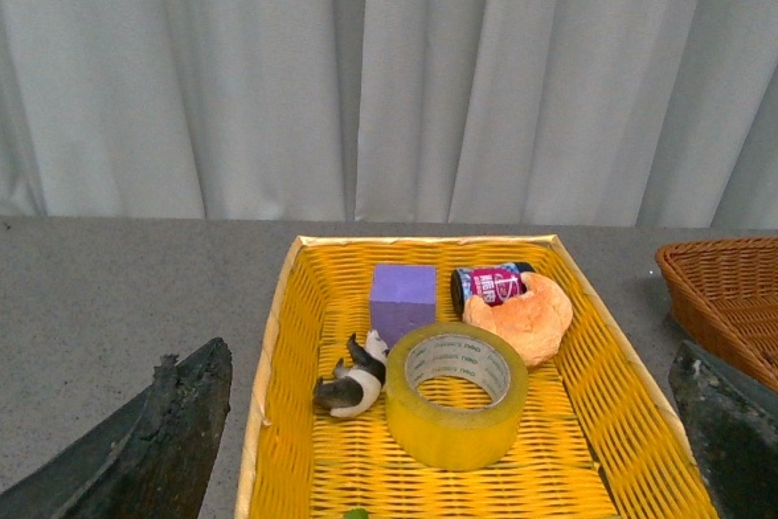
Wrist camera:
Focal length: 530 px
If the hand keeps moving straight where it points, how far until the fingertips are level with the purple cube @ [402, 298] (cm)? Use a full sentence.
Along the tool axis, the purple cube @ [402, 298] sits beyond the tool tip by 29.6 cm.

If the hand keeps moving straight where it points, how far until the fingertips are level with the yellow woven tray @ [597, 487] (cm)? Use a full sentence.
Along the tool axis, the yellow woven tray @ [597, 487] sits beyond the tool tip by 16.5 cm.

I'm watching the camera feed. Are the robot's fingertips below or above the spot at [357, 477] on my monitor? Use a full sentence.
In the photo, the robot's fingertips are above the spot at [357, 477].

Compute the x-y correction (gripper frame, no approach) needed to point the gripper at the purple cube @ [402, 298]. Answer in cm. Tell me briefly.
Move 0.6 cm left and 18.6 cm down.

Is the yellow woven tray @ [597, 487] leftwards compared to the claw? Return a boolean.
False

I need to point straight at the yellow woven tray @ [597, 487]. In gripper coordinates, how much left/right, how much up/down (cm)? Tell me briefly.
Move the gripper 13.3 cm right and 26.1 cm down.

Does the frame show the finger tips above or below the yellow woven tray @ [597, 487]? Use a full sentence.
In the frame, the finger tips are above the yellow woven tray @ [597, 487].

